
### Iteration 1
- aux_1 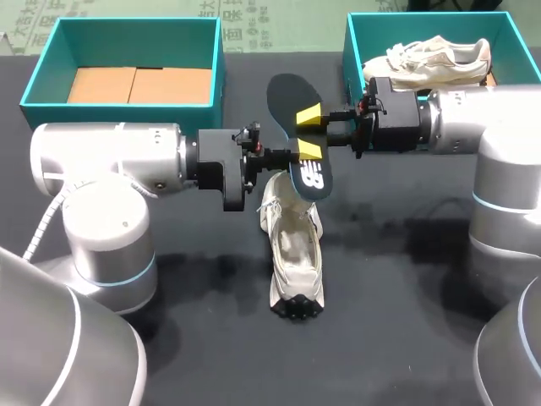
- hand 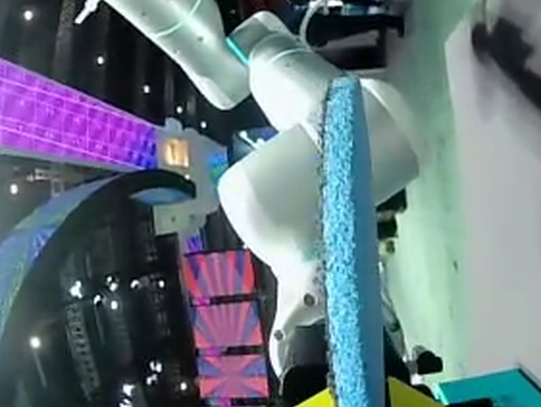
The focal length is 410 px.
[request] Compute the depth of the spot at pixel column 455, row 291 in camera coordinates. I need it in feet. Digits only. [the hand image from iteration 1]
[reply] 11.3

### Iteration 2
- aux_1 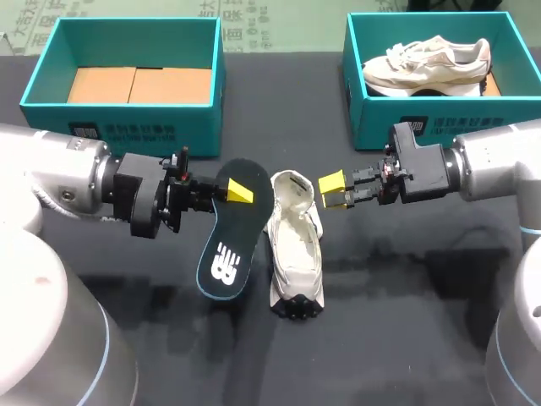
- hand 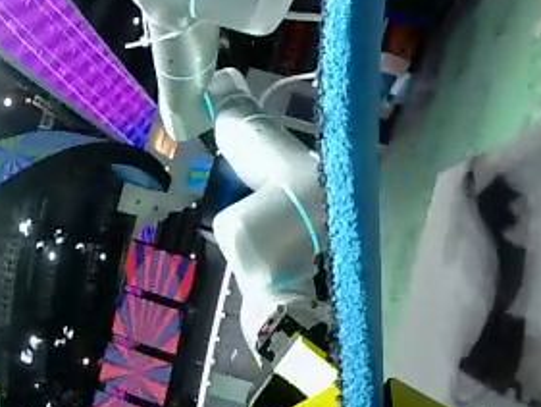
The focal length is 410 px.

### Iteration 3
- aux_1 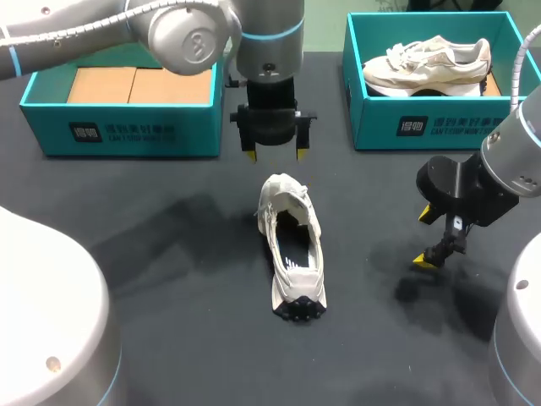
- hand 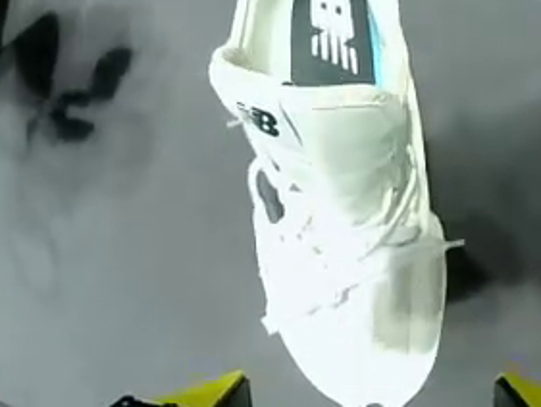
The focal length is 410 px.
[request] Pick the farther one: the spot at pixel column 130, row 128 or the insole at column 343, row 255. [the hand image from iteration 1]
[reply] spot at pixel column 130, row 128
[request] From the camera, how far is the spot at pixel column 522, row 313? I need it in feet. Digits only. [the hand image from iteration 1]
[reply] 1.7
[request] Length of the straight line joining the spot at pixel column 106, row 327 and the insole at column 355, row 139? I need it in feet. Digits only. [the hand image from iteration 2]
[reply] 26.6
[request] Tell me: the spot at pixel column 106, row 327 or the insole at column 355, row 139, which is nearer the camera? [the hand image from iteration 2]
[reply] insole at column 355, row 139
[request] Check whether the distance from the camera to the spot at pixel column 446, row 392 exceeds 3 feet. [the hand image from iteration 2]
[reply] no
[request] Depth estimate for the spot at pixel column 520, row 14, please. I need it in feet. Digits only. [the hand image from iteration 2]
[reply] 7.6
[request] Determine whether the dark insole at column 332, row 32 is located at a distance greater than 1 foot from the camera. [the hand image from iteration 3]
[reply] no
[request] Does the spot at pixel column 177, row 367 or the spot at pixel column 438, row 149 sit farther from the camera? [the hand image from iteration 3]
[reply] spot at pixel column 177, row 367
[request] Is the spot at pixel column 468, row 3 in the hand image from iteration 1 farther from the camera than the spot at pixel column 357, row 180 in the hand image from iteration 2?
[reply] yes
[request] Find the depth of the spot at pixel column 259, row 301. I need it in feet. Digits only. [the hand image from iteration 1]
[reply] 23.7
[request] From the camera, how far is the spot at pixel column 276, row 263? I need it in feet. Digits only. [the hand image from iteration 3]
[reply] 0.7
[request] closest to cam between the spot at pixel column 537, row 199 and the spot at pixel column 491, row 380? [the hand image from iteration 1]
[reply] spot at pixel column 537, row 199
